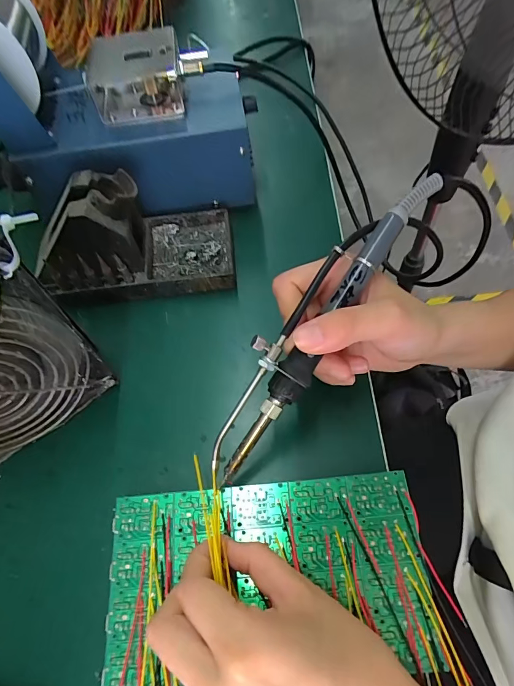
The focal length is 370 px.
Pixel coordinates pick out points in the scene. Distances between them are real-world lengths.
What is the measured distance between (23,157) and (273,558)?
1.085 feet

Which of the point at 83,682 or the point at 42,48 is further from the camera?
the point at 42,48

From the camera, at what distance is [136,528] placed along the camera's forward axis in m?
0.200

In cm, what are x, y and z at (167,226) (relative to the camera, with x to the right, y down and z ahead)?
(-7.8, -9.3, 34.9)

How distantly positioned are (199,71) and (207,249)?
0.124 m

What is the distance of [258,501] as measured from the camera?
0.205 metres

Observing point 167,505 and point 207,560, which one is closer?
point 207,560

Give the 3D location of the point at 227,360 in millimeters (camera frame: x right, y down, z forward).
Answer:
(-23, 18, 282)

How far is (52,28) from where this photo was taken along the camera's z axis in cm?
57.3

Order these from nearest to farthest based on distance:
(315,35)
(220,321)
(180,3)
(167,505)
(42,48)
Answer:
(167,505)
(220,321)
(42,48)
(180,3)
(315,35)

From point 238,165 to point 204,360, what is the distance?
0.163 m

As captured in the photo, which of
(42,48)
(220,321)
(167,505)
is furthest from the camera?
(42,48)

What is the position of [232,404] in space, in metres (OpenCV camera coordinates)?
(-0.018, 0.047, 0.257)

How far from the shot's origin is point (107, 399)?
0.865 ft

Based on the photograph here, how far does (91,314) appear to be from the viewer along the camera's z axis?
1.013 ft

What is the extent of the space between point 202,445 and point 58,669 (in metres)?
0.147

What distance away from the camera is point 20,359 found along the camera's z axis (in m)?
0.208

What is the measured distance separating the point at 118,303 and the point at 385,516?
25.9cm

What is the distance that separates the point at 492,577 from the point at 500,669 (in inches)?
3.22

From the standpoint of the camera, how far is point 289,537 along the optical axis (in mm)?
192

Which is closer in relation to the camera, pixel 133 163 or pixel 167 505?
pixel 167 505

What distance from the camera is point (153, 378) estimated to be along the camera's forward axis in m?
0.277

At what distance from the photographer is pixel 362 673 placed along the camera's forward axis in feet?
0.409
